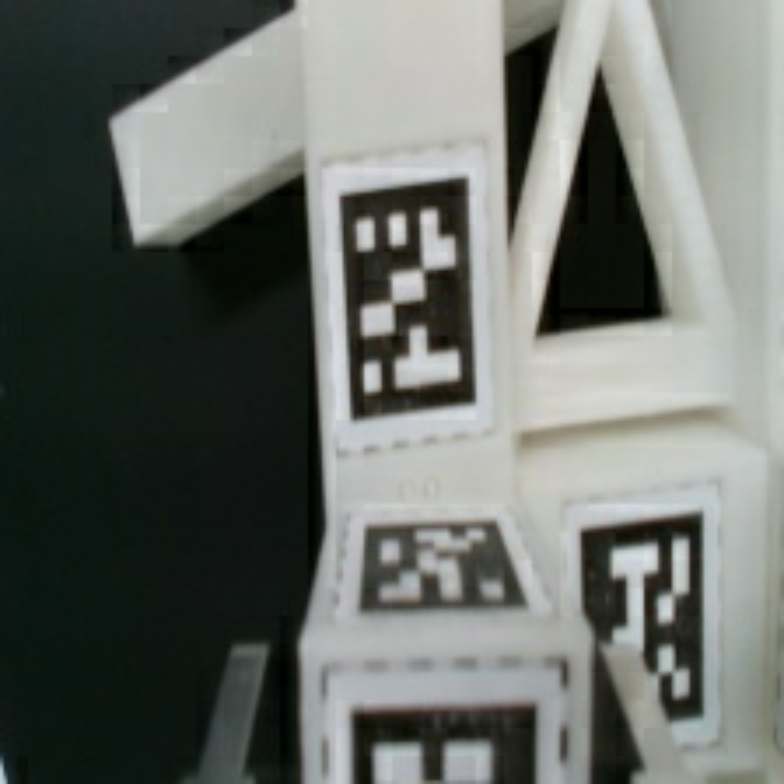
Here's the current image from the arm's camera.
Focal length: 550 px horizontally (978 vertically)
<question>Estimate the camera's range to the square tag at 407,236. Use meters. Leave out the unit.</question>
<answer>0.102</answer>
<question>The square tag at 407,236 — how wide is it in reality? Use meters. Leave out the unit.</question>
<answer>0.029</answer>
